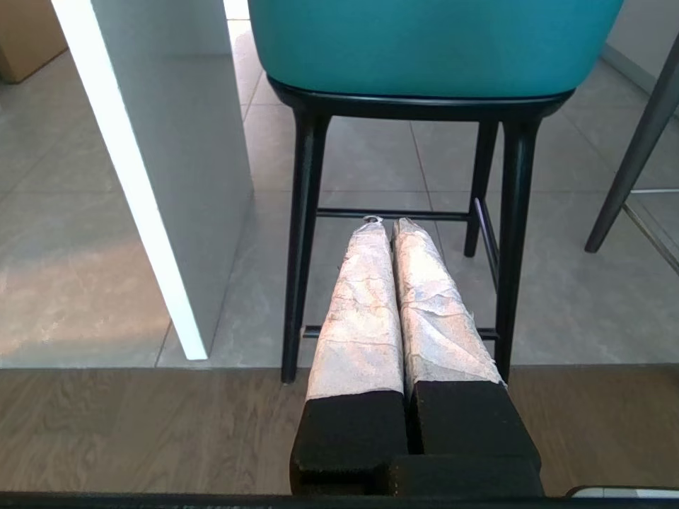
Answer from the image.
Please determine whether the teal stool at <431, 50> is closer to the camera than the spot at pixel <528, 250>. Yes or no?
Yes.
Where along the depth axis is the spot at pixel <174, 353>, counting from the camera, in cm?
90.4 cm, roughly.
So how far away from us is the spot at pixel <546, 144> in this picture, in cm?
155.2 cm, roughly.
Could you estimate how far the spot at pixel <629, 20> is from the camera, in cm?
Its depth is about 190.8 cm.
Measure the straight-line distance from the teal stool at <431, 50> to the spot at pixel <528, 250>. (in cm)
Looks like 82.3 cm.
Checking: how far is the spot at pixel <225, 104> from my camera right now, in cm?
It's 102.6 cm away.
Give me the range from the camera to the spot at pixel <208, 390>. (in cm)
Close to 84.8 cm.
